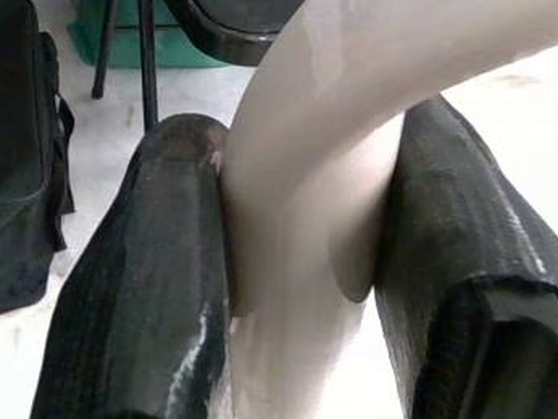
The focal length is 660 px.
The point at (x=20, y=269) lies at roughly 33in from the camera.
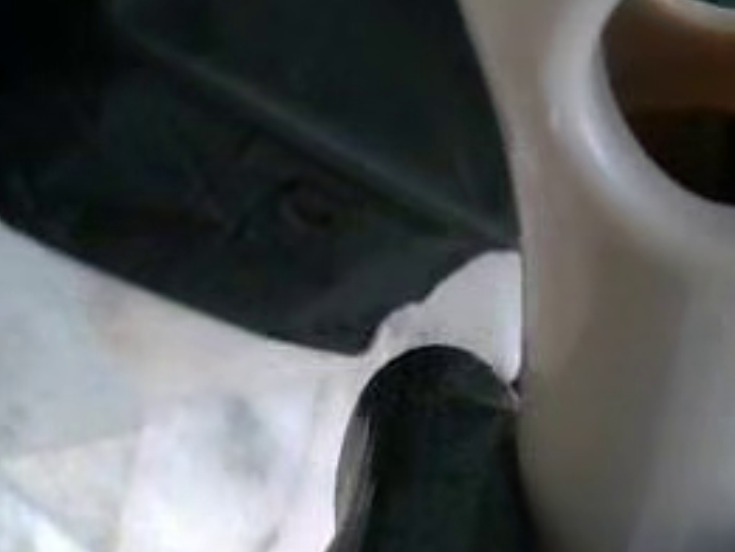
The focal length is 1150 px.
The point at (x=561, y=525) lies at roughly 3in from the camera.
